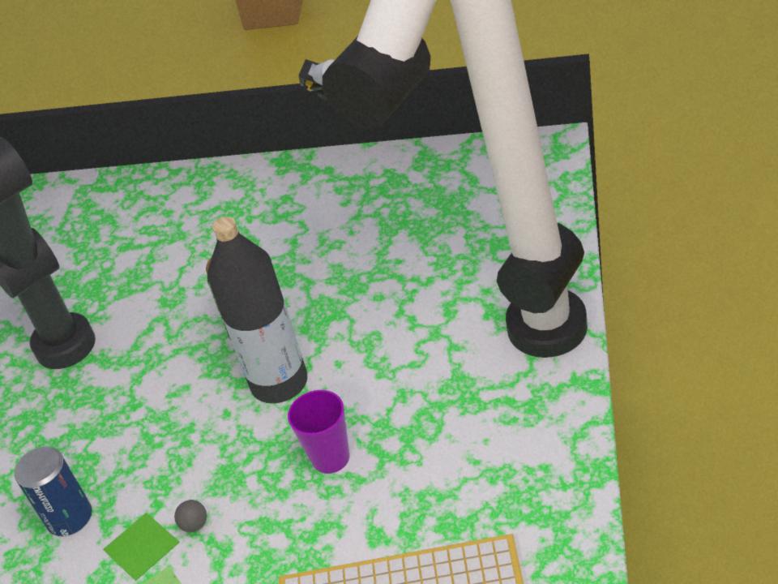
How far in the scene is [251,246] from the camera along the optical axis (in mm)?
1580

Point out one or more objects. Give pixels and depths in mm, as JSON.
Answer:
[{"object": "cup", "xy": [317, 418], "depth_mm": 1633}, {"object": "bottle", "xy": [255, 315], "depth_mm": 1611}]

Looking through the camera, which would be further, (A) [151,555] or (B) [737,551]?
(B) [737,551]

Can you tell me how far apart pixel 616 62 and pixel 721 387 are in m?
1.244

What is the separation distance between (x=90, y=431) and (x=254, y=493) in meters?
0.295

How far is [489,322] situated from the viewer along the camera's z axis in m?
1.780

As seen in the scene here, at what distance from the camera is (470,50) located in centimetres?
140.7

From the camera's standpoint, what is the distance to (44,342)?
184.9 centimetres

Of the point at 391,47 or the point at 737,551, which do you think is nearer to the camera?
the point at 391,47

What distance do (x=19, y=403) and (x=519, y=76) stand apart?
3.028ft

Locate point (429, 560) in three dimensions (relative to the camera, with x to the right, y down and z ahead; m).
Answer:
(0.051, 0.333, 1.488)

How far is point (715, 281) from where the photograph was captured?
9.174ft

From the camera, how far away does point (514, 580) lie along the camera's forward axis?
1.449m

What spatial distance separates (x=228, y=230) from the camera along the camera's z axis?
154.1 centimetres

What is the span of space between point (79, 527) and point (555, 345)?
2.302ft

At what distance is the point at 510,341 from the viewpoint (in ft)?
5.704

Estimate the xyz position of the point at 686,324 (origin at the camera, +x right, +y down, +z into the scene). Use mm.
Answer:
(674, 75, 2718)

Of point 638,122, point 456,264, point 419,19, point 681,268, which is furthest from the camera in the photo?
point 638,122
